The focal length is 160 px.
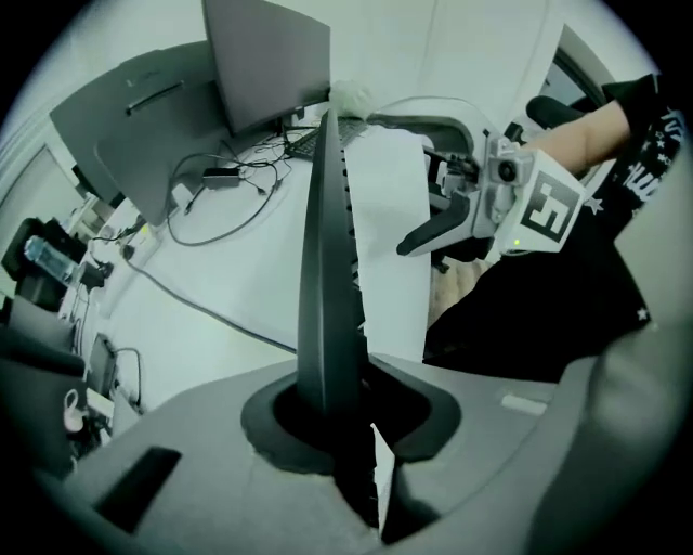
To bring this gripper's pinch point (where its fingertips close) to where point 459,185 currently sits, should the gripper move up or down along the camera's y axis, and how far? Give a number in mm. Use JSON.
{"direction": "up", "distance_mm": 162}

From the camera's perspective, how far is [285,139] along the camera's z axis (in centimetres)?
44.5

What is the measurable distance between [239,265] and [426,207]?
404 millimetres

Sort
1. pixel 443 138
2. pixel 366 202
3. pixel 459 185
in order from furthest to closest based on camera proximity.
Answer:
1. pixel 366 202
2. pixel 459 185
3. pixel 443 138

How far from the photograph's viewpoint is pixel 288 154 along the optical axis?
1.278 feet

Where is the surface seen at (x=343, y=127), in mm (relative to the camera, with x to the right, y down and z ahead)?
(-12, -589, 521)

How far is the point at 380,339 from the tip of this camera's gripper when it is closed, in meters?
0.11

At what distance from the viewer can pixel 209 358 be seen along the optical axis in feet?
0.55

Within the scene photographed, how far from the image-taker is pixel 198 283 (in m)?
0.21

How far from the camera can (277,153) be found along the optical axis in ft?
1.37

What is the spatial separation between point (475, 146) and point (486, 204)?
0.183 feet

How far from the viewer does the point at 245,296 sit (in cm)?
21.4

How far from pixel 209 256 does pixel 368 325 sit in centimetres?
29.1

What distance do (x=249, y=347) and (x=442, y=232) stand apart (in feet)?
0.88

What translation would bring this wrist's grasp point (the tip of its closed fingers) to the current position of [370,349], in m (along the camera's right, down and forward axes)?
(0.023, 0.043, 0.088)

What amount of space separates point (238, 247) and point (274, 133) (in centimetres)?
56.5

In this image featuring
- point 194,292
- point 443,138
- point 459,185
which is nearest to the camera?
point 443,138

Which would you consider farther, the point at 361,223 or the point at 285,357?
the point at 361,223

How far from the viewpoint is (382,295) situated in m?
0.23

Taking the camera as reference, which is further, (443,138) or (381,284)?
(381,284)

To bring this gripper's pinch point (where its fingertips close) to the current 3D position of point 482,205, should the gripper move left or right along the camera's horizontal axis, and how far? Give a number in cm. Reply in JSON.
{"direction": "right", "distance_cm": 12.6}

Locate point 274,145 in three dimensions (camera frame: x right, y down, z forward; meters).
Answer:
(-0.246, -0.439, 0.444)

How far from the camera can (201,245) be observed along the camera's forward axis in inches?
9.72

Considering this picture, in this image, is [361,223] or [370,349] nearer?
[370,349]

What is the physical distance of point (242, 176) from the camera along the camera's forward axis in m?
0.35

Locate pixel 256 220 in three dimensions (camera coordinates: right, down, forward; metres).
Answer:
(-0.174, -0.104, 0.283)

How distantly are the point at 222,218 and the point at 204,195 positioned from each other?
14.0cm
